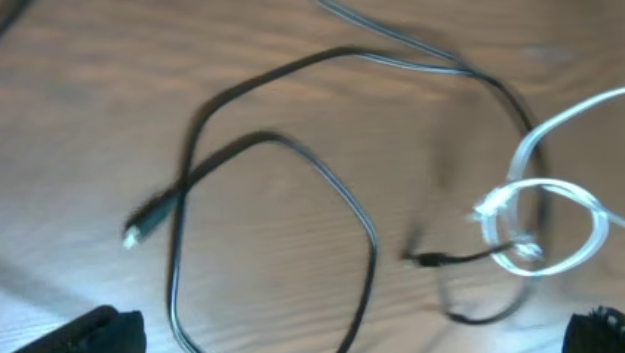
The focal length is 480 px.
Input: Next: depth of the point at column 551, row 330 minus depth of the point at column 354, row 31. [centimeters]
Output: The extra depth of the point at column 551, row 330 over the point at column 354, row 31 is 14.2 centimeters.
Input: How far does the camera sit from the point at column 339, row 186 in centimeters?
Output: From the look of it, the point at column 339, row 186 is 34.2 centimeters from the camera.
Input: Compute the depth of the point at column 371, row 209 in camera coordinates. [centimeters]
Output: The image puts the point at column 371, row 209 at a depth of 35.7 centimeters.
Input: Need the camera-distance difference: the point at column 548, row 220 minus the point at column 187, row 301. [centimeters]
Output: How much farther the point at column 548, row 220 is than the point at column 187, row 301 from the camera: 17.6 centimeters.
Input: What is the depth value of the point at column 495, row 169 in centimeters?
Output: The z-distance from the camera to the point at column 495, row 169 is 42.6 centimeters.
Input: What is the true 3D distance from the point at column 495, row 169 to the point at column 551, row 330 in centimeters?
Output: A straight line from the point at column 495, row 169 to the point at column 551, row 330 would be 19.5 centimeters long.
